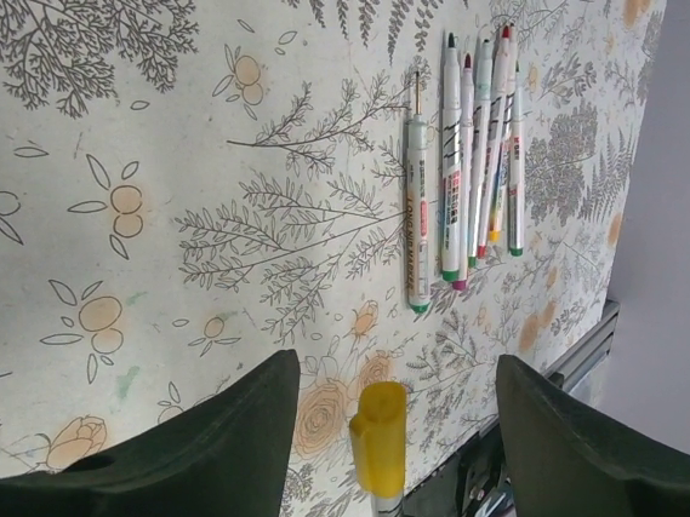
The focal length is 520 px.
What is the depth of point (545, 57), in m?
0.354
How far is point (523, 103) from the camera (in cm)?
34.7
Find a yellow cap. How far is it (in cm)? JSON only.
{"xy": [377, 423], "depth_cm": 12.5}
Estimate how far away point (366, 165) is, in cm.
24.1
